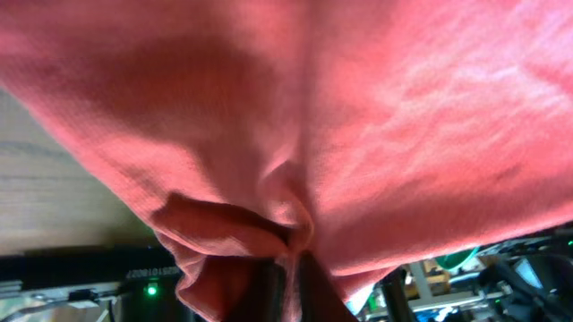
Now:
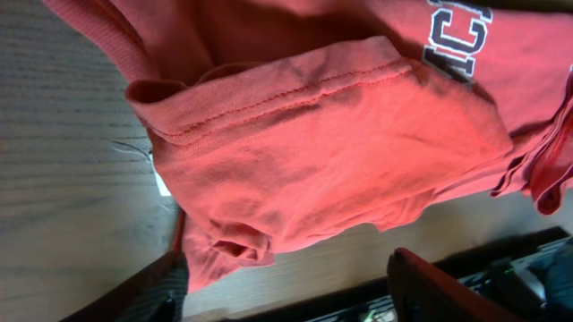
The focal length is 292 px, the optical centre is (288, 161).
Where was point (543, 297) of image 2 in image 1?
out of view
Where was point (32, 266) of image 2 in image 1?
[43, 147]
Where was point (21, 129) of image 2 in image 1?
out of view
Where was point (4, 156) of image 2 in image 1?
out of view
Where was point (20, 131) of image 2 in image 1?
out of view
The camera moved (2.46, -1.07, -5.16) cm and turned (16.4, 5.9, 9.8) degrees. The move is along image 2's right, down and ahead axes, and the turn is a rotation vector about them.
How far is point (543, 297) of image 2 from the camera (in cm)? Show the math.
Match in image 1: out of view, so can't triangulate
Depth ≈ 39.6 cm
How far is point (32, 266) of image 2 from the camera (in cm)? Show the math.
Match in image 1: (43, 147)
Lens distortion: small
With the camera's turn undone = (43, 147) rotated by (-16.4, -5.9, -9.8) degrees = (-19, 287)
Parallax in x = -19 − 32 = -51 px
Pixels from centre = -19 − 288 = -307 px
Depth = (focal length × move right − pixels from centre × move ahead) / parallax = (292 × 2.46 − (-307) × (-5.16)) / (-51) = (718.32 − 1584.12) / (-51) = -865.8 / (-51) = 17.0 cm
